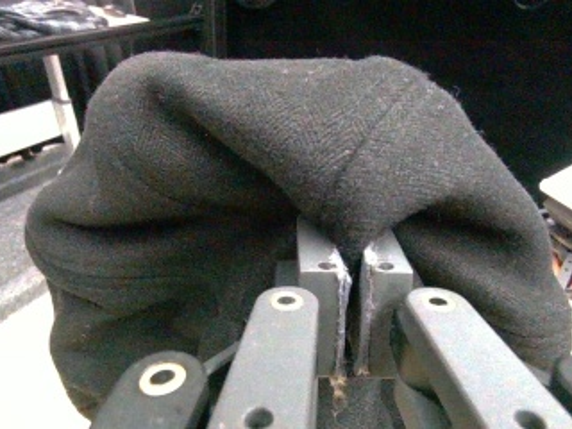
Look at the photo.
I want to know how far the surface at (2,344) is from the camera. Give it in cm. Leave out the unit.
114.9

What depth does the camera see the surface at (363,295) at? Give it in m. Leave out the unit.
0.085

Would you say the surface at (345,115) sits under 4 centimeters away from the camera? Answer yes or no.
no

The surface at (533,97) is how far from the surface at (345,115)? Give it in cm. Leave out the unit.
131.1

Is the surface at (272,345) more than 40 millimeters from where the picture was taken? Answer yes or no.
yes

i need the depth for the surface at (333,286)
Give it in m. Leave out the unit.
0.083

